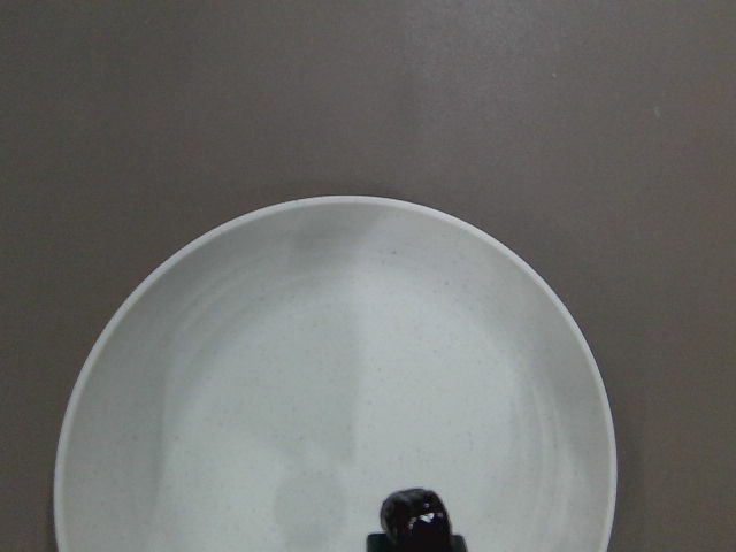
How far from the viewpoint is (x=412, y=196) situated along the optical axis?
0.226 meters

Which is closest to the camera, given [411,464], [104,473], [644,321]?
[104,473]

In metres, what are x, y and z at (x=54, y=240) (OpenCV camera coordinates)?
(-0.121, -0.013, 0.204)

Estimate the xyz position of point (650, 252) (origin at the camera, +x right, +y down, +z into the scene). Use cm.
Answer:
(12.6, -1.0, 23.9)

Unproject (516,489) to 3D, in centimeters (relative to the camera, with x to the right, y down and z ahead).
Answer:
(5.9, 8.6, 21.4)

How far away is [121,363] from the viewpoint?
0.607ft

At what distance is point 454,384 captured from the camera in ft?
0.712

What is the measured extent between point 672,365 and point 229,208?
20.3 cm

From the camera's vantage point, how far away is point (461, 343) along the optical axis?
21.8 cm

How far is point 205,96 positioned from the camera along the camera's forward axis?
0.712 feet

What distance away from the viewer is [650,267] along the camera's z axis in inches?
9.39

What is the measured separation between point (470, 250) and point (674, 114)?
127 millimetres

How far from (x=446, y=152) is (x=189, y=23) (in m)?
0.119

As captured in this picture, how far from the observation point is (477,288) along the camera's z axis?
0.214 metres

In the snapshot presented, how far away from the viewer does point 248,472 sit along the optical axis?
204mm

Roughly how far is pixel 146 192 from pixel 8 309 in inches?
2.65

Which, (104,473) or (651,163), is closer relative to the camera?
(104,473)

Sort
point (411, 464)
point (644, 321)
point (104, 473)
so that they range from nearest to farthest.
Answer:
point (104, 473) < point (411, 464) < point (644, 321)

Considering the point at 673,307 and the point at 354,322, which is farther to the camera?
the point at 673,307

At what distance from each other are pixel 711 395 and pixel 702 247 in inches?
2.62

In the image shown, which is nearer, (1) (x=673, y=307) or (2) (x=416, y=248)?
(2) (x=416, y=248)

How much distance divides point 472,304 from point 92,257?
0.495 ft

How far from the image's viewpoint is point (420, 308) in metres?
0.217
